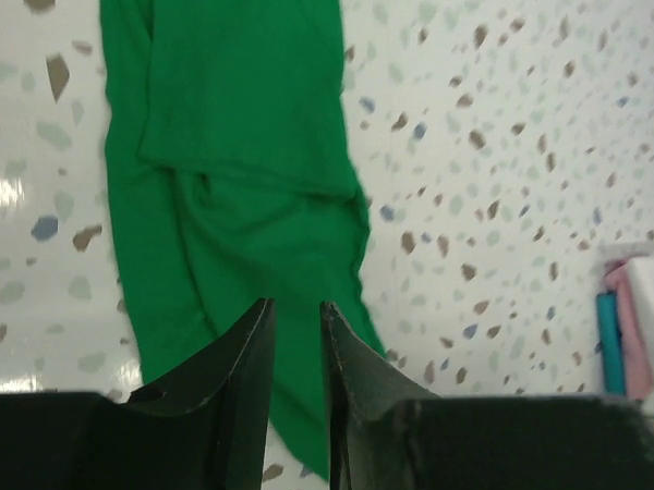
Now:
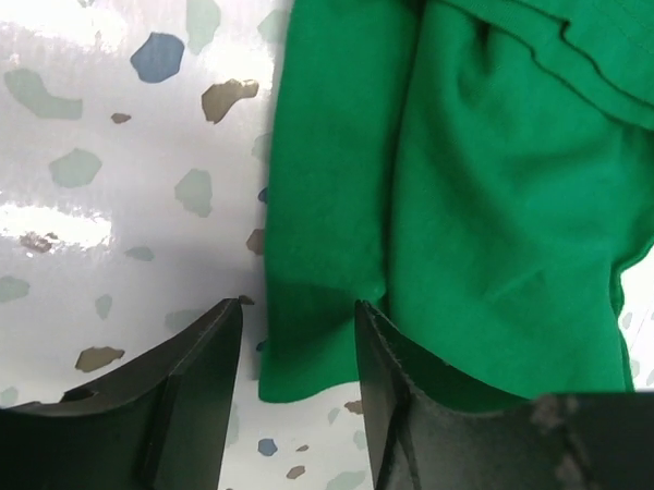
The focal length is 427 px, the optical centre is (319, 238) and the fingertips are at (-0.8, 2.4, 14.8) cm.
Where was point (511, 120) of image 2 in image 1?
[233, 209]
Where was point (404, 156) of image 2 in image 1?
[187, 240]
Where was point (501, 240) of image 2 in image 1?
[251, 268]
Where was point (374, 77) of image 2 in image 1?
[159, 207]
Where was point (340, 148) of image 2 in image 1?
[152, 245]
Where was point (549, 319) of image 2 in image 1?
[300, 302]
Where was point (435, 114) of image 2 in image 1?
[191, 217]
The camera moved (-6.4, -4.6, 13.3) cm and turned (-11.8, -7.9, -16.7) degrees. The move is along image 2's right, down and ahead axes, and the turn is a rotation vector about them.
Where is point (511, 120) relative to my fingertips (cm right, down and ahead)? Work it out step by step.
Match in image 1: (233, 209)
Lens distortion: small
Without the rotation = (233, 209) rotated by (11.8, 7.9, 16.7) degrees = (315, 105)
Parallax in x = 315 - 511 = -196 px
Pixels from centre = 315 - 319 = -4 px
Depth = (focal length * move right - pixels from centre * move ahead) / parallax = (427 * (-6.4) - (-4) * 13.3) / (-196) = (-2732.8 - (-53.2)) / (-196) = -2679.6 / (-196) = 13.7 cm
Right of the camera = (x - centre x) * depth / focal length = (511 - 319) * 13.7 / 427 = 6.2 cm
Down from the camera = (y - centre y) * depth / focal length = (120 - 238) * 13.7 / 427 = -3.8 cm
From the fingertips = (right, down, depth) - fingertips = (6.2, -3.8, 13.7) - (-0.8, 2.4, 14.8) = (7.0, -6.2, -1.1) cm
Between the fingers? no
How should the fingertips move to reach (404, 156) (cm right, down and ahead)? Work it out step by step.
Match in image 1: (187, 240)
Lens distortion: small
Without the rotation = (187, 240) rotated by (11.8, 7.9, 16.7) degrees = (264, 124)
Parallax in x = 264 - 404 = -140 px
Pixels from centre = 264 - 319 = -55 px
Depth = (focal length * move right - pixels from centre * move ahead) / parallax = (427 * (-6.4) - (-55) * 13.3) / (-140) = (-2732.8 - (-731.5)) / (-140) = -2001.3 / (-140) = 14.3 cm
Right of the camera = (x - centre x) * depth / focal length = (404 - 319) * 14.3 / 427 = 2.8 cm
Down from the camera = (y - centre y) * depth / focal length = (156 - 238) * 14.3 / 427 = -2.7 cm
From the fingertips = (right, down, depth) - fingertips = (2.8, -2.7, 14.3) - (-0.8, 2.4, 14.8) = (3.6, -5.1, -0.5) cm
Between the fingers? no
